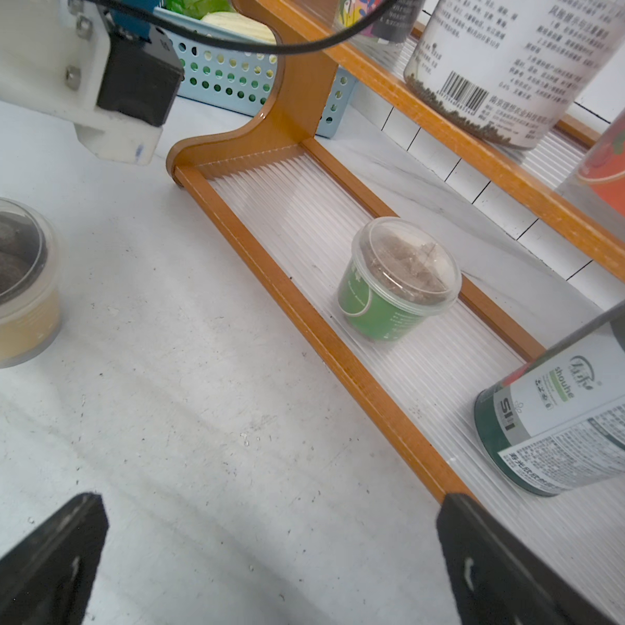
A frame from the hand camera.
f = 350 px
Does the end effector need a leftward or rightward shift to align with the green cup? Easy: right.
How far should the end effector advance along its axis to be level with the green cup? Still 15.2 centimeters.
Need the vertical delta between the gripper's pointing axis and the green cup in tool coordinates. Looks like 0.3 centimeters up.
